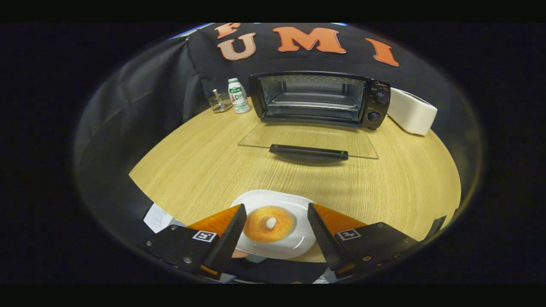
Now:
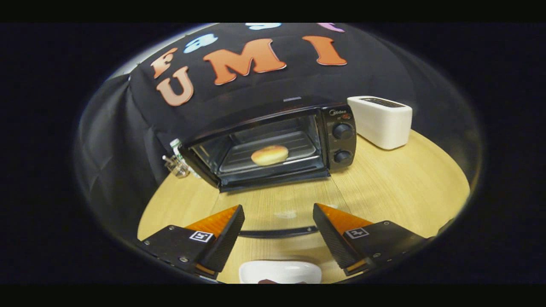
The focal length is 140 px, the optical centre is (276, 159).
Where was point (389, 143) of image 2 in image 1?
[411, 128]
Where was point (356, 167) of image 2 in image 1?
[381, 133]
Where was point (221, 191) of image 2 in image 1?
[262, 120]
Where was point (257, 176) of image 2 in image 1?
[300, 113]
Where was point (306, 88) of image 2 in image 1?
[357, 68]
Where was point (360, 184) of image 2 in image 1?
[381, 145]
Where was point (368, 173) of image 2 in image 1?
[389, 141]
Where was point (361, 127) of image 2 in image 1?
[393, 109]
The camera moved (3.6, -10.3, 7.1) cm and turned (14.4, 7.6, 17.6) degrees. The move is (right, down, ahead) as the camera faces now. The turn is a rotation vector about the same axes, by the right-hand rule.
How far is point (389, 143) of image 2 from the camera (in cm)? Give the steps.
Same point in image 1: (411, 128)
Lens distortion: too large to triangulate
Estimated depth ≈ 29.5 cm
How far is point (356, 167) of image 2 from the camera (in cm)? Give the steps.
Same point in image 1: (381, 133)
Lens distortion: too large to triangulate
Estimated depth ≈ 30.5 cm
